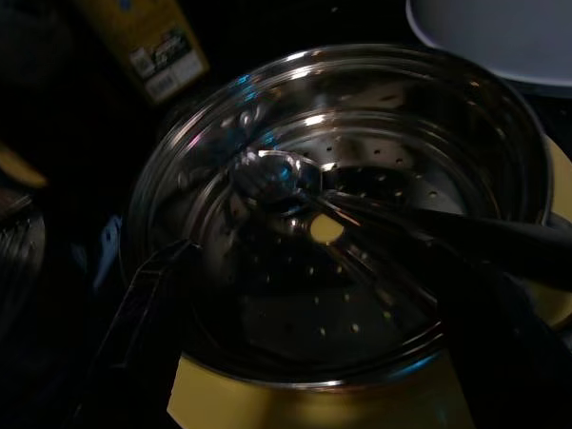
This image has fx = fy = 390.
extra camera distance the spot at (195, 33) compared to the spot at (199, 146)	0.105 metres
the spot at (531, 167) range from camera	0.147 metres
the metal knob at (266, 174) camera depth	0.221 metres
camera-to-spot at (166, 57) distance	0.321 metres
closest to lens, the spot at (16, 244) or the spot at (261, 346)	the spot at (261, 346)
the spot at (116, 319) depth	0.074 metres
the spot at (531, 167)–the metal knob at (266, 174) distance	0.128 metres
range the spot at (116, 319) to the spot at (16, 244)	0.201 metres
